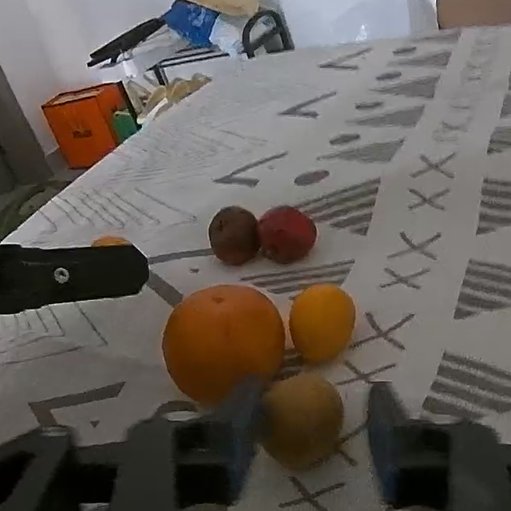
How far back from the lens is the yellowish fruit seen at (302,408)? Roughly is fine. about 13 centimeters
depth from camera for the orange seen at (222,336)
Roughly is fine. about 19 centimeters
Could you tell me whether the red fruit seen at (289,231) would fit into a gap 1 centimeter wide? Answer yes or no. no
